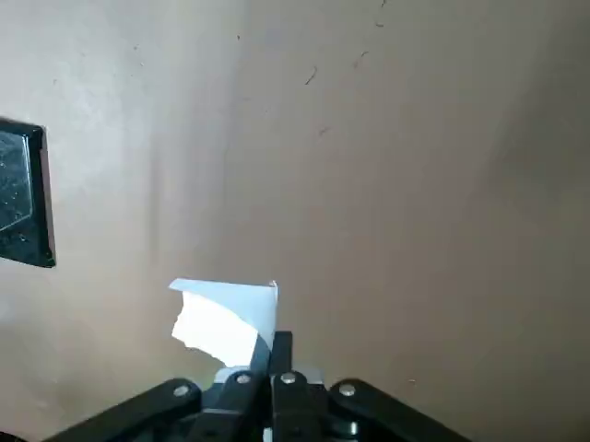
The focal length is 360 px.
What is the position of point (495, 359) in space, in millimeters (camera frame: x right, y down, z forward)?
(290, 200, 516)

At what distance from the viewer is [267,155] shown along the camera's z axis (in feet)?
1.37

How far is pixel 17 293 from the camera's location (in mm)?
556

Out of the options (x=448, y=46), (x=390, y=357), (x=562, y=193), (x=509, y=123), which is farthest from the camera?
(x=390, y=357)

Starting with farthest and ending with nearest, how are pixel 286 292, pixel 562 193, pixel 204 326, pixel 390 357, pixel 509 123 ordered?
pixel 390 357 > pixel 286 292 > pixel 562 193 > pixel 509 123 > pixel 204 326

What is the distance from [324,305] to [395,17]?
359 mm

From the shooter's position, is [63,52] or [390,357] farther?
[390,357]

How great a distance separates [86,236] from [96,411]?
38.5 cm

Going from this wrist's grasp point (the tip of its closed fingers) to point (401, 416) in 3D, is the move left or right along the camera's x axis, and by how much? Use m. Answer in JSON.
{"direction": "right", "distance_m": 0.035}

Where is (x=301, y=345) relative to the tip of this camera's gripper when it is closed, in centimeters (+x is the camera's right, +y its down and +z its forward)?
(1.7, 13.3, 38.5)

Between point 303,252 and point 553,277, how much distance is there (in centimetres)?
31.9

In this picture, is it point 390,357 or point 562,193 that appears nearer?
point 562,193

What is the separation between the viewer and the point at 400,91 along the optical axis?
14.76 inches

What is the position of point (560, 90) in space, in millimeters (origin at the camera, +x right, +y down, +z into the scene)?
(268, -134, 359)

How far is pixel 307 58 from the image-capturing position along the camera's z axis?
37.0 cm

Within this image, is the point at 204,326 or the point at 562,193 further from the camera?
the point at 562,193

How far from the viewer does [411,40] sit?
13.92 inches

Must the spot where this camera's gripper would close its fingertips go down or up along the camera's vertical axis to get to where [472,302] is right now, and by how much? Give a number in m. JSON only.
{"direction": "down", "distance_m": 0.053}

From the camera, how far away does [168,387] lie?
0.333 feet

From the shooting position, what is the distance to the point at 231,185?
0.44 metres

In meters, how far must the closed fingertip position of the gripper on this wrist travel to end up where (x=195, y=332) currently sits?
0.04

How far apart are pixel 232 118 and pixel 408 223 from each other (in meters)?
0.24

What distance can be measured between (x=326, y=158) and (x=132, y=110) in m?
0.23

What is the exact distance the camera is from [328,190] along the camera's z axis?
42.9 cm

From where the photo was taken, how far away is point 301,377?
10.7 centimetres

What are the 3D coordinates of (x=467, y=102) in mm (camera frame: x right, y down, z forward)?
(180, -126, 373)

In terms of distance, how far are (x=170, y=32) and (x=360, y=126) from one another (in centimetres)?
22.6
